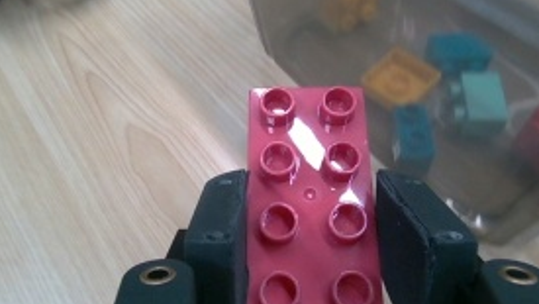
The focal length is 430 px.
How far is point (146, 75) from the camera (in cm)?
27.7
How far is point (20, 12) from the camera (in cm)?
32.2
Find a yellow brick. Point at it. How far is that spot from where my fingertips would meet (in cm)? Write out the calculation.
Where the fingertips would meet: at (310, 205), depth ≈ 11.2 cm
Yellow brick: at (400, 79), depth ≈ 16.2 cm
Forward = object depth − fingertip depth = 16.2 − 11.2 = 5.0 cm
Right of the fingertips ≈ 3.9 cm
Down from the fingertips ≈ -4.5 cm
Total distance = √(forward² + right² + down²) = √(5.0² + 3.9² + (-4.5)²) = 7.8 cm
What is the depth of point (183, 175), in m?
0.236
